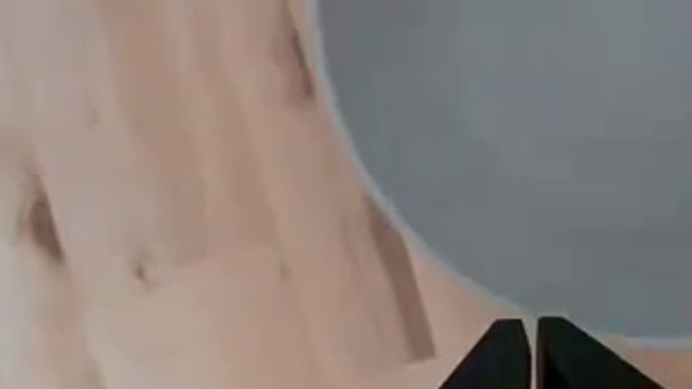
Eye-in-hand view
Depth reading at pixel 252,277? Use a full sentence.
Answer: Pixel 252,277 has a depth from the camera of 28.1 centimeters.
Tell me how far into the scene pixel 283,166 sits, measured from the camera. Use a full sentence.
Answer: From where the picture was taken, pixel 283,166 is about 27.6 centimeters away.
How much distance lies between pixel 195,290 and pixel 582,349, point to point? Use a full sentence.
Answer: Going straight from pixel 195,290 to pixel 582,349 covers 21.8 centimeters.
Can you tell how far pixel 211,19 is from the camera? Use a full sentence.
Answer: The photo places pixel 211,19 at a depth of 28.3 centimeters.
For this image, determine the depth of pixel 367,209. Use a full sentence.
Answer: The photo places pixel 367,209 at a depth of 26.7 centimeters.
